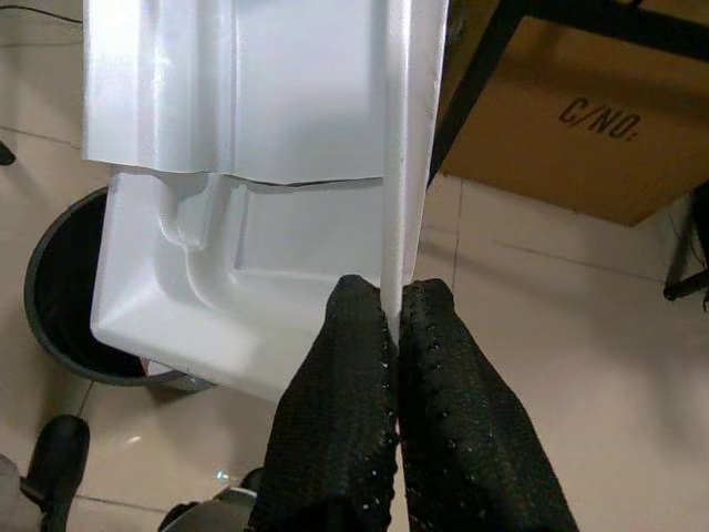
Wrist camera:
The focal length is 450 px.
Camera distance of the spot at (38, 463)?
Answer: About 57.2 cm from the camera.
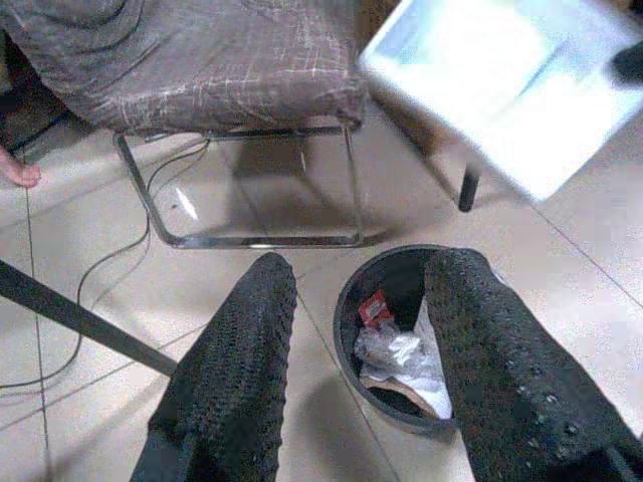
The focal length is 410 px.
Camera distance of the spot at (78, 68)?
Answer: About 54.9 cm from the camera.
